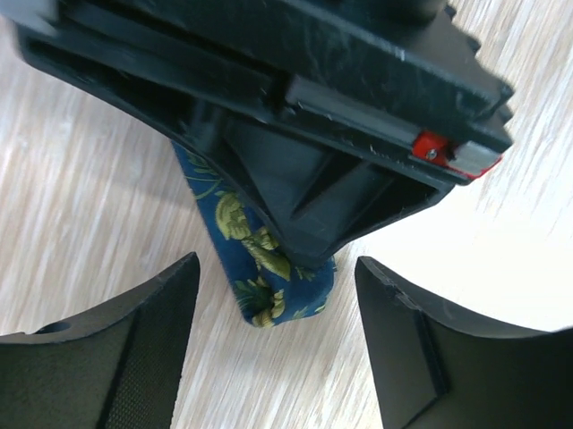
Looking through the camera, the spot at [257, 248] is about 14.4 cm away.
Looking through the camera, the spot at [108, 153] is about 15.7 cm away.
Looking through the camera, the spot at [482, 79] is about 6.4 cm away.
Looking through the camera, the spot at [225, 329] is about 17.0 cm away.
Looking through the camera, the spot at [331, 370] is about 17.4 cm away.
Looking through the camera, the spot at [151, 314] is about 9.2 cm away.
